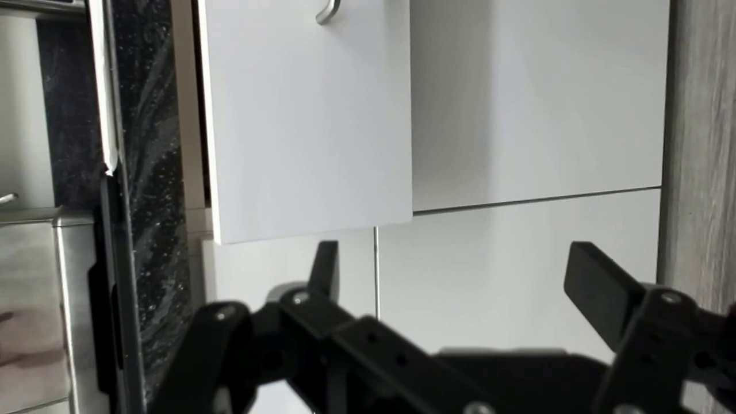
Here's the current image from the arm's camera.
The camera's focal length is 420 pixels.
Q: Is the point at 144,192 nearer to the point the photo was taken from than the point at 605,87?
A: Yes
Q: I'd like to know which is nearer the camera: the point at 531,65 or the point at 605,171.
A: point at 531,65
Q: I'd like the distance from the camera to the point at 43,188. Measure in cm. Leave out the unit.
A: 73.5
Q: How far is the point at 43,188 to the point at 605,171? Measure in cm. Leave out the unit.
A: 92.5
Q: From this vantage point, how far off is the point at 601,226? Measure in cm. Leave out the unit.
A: 61.4
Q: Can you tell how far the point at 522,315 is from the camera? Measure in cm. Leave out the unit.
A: 53.2
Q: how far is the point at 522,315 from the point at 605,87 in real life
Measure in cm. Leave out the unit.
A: 35.8
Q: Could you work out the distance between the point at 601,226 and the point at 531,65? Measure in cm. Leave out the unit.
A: 26.3
